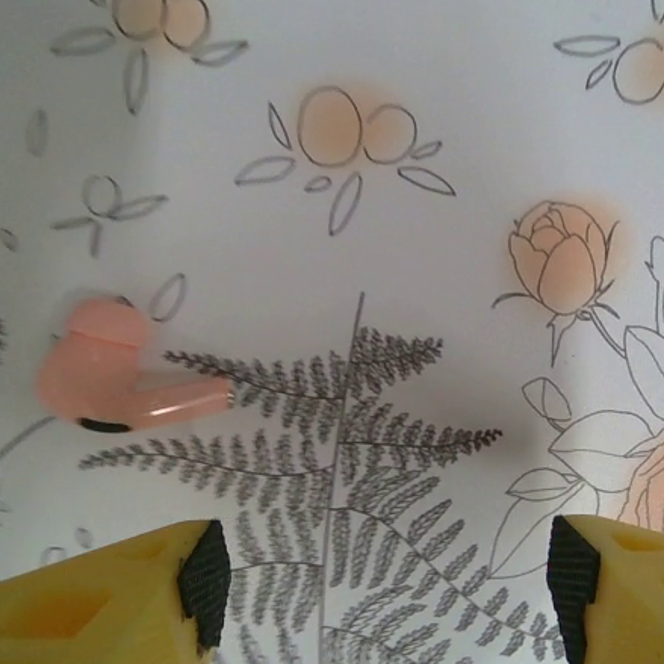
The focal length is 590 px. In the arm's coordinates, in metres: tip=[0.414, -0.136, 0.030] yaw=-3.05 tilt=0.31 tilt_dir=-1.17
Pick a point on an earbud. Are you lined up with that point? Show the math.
Earbud: at (86, 381)
Where the gripper would land: (397, 499)
Gap right in the image ≈ -0.049 m
Gap up in the image ≈ 0.027 m
Image right, in the arm's axes = (cos(yaw), sin(yaw)) = (cos(-3.05), sin(-3.05)) = (-0.996, -0.091)
Image up, in the arm's axes = (-sin(yaw), cos(yaw)) = (0.091, -0.996)
Move = gap right × image right + gap up × image up = -0.049 × (-0.996, -0.091) + 0.027 × (0.091, -0.996) = (0.051, -0.022) m
New position = tip + move = (0.414, -0.136) + (0.051, -0.022) = (0.465, -0.158) m
Distance to move = √(0.051² + (-0.022)²) = 0.056 m
Lined up (within 0.02 m)? 0.056 ≥ 0.02, so no
